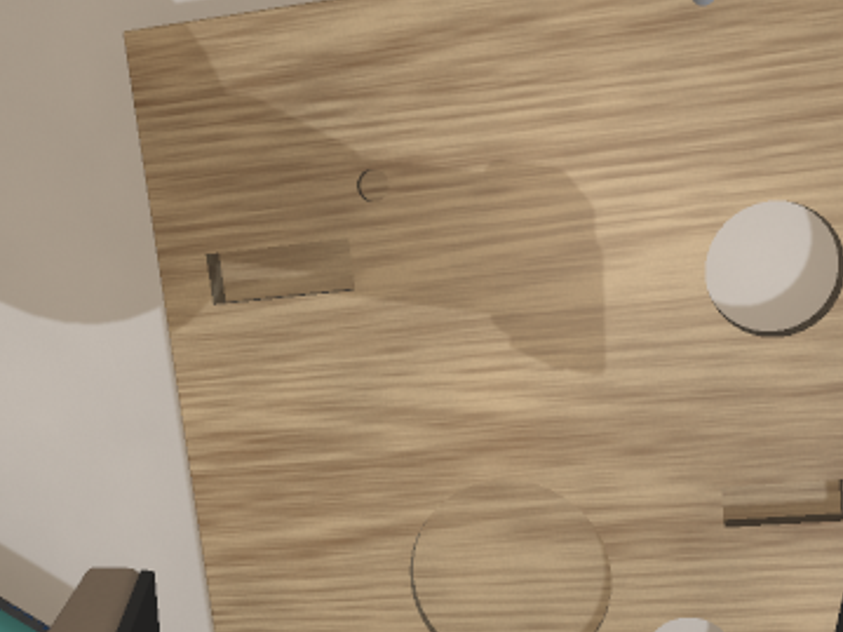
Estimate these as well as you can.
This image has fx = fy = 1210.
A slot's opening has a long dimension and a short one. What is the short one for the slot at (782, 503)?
9 millimetres.
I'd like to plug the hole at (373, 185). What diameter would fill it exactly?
7 millimetres.
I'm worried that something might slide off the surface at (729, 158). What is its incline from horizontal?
0 degrees.
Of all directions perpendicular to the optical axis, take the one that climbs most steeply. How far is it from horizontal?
13 degrees.
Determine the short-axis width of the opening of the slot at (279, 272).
11 millimetres.
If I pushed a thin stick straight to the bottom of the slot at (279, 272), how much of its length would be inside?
8 millimetres.
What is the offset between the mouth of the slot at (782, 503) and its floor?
6 millimetres.
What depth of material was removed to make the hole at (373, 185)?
3 millimetres.
